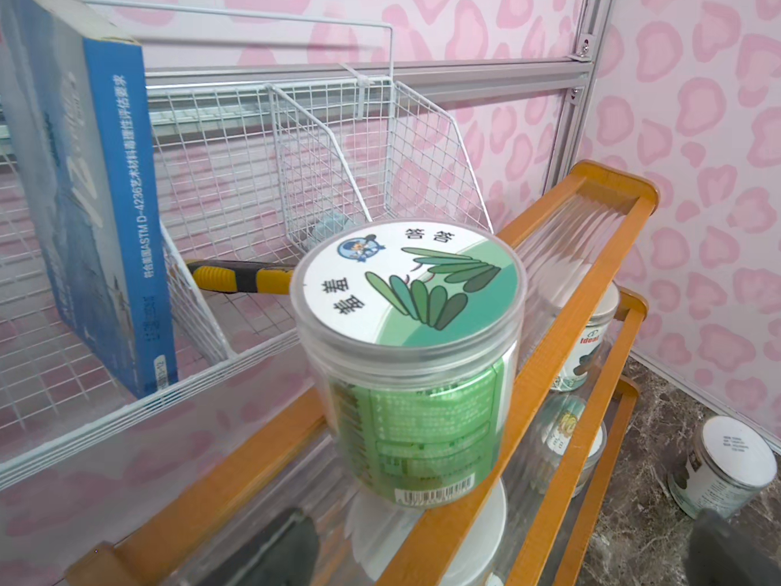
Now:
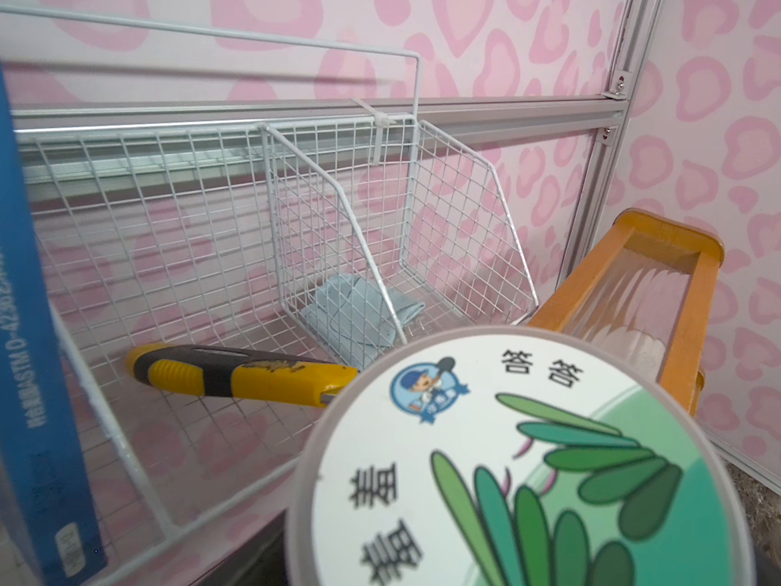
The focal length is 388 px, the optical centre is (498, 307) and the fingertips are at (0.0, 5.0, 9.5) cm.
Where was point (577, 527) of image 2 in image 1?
[442, 290]
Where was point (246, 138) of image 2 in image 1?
[257, 96]
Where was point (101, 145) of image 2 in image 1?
[154, 100]
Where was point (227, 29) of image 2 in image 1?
[237, 9]
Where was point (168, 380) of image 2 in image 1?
[209, 281]
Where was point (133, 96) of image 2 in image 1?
[169, 62]
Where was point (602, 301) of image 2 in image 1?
[555, 237]
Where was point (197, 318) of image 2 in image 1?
[223, 245]
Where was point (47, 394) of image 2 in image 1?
[154, 256]
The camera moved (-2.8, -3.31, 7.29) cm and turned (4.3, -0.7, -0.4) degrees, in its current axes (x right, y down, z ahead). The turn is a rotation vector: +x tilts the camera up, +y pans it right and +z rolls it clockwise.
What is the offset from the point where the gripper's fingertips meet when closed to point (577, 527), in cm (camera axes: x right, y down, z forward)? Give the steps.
Match in image 1: (442, 290)
Lens distortion: small
Without the rotation = (442, 290) rotated by (-4.3, 0.7, 0.4) degrees = (447, 319)
Parallax in y = 319 - 527 = -208 px
Pixels from centre = 319 - 307 = 12 px
Depth = (focal length * move down - pixels from centre * move ahead) / parallax = (388 * (-3.31) - 12 * 7.29) / (-208) = (-1284.28 - 87.48) / (-208) = -1371.76 / (-208) = 6.6 cm
Right of the camera: about 1.4 cm
Down from the camera: about 3.5 cm
Offset = (right, down, depth) - fingertips = (1.4, 3.5, 6.6) - (0.0, 5.0, 9.5) = (1.4, -1.5, -2.9) cm
Would closing now pinch that exact spot? no
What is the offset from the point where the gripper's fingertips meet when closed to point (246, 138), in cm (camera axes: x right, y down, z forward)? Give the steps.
Match in image 1: (257, 96)
Lens distortion: small
Without the rotation = (257, 96) rotated by (-4.3, 0.7, 0.4) degrees = (273, 132)
Parallax in x = 273 - 246 = 27 px
Pixels from centre = 273 - 498 = -225 px
Depth = (focal length * move right - pixels from centre * move ahead) / parallax = (388 * (-2.8) - (-225) * 7.29) / 27 = (-1086.4 - (-1640.25)) / 27 = 553.85 / 27 = 20.5 cm
Right of the camera: about -13.3 cm
Down from the camera: about -8.3 cm
Offset = (right, down, depth) - fingertips = (-13.3, -8.3, 20.5) - (0.0, 5.0, 9.5) = (-13.3, -13.3, 11.0) cm
Would closing now pinch that exact spot? no
